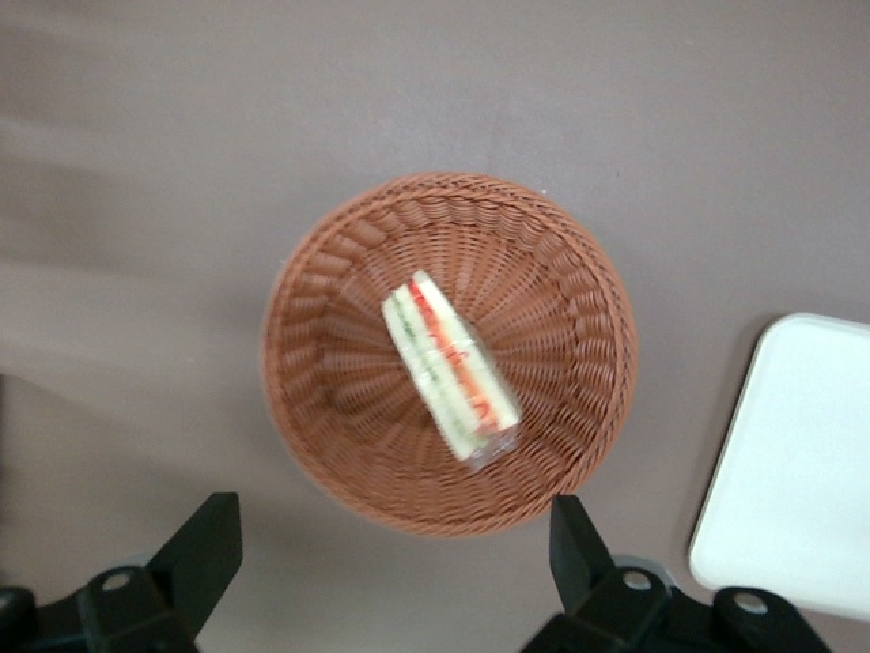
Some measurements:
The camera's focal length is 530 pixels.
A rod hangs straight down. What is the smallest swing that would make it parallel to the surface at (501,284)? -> about 77 degrees
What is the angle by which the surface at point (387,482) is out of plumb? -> about 37 degrees
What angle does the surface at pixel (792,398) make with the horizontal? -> about 0 degrees
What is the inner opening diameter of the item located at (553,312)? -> about 10.8 inches
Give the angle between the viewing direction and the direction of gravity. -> about 11 degrees
